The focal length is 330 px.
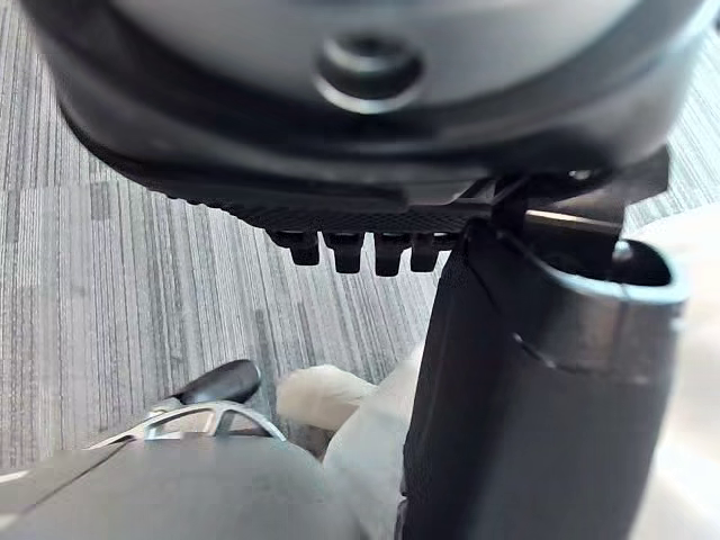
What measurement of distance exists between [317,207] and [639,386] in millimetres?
57

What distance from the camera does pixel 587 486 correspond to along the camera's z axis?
0.164 ft

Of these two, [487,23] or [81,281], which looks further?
[81,281]

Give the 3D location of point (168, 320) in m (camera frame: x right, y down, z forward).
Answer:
(-0.325, 0.049, 0.524)

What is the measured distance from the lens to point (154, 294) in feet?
1.735

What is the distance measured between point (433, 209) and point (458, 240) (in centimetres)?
1.0

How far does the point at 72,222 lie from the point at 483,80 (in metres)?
0.703

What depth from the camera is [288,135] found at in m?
0.045

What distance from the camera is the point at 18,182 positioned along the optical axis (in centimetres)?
52.6

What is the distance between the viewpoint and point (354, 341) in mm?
578

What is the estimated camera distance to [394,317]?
0.604 m

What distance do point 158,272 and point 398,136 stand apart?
60.5 cm

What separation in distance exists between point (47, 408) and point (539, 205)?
2.178 ft

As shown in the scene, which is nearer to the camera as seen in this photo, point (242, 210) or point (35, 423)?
point (242, 210)

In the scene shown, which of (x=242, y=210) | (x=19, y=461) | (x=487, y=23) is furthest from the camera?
(x=19, y=461)

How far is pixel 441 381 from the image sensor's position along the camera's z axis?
2.54 inches

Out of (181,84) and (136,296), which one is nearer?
(181,84)

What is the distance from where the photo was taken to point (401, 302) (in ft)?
2.015

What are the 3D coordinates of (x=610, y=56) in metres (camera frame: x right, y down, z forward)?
(0.026, -0.026, 0.037)

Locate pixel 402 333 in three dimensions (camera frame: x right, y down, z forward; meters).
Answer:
(0.049, 0.081, 0.598)

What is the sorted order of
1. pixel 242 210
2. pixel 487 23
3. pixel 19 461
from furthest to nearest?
pixel 19 461, pixel 242 210, pixel 487 23

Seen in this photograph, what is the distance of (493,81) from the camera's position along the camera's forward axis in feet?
0.130
